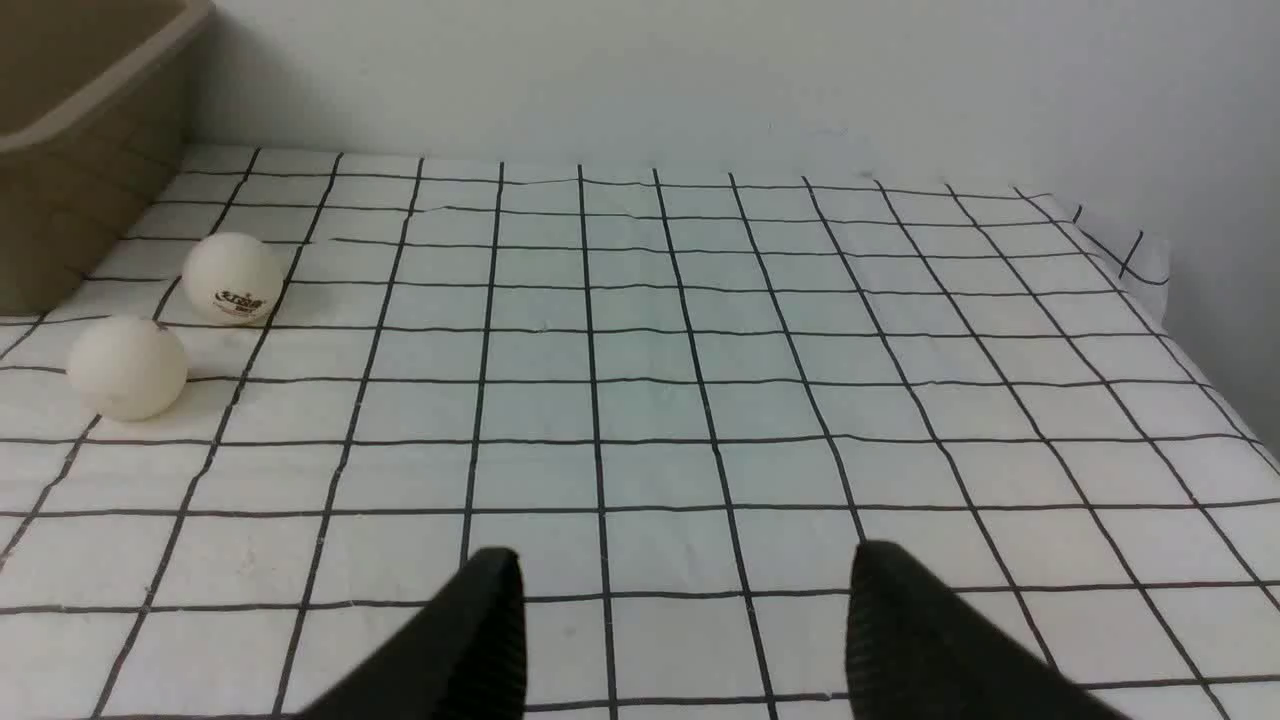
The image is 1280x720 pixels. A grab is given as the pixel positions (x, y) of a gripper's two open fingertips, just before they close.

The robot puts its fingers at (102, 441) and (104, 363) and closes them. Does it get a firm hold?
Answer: Yes

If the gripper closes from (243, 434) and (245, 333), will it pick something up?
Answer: No

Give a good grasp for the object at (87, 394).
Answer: [[41, 393], [221, 395]]

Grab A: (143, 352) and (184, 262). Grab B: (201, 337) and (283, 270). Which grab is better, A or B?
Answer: B

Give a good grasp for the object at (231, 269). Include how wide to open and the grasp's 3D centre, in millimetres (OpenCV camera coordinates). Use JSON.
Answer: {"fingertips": [[183, 343], [307, 269]], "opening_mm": 74, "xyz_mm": [-185, -33, 411]}

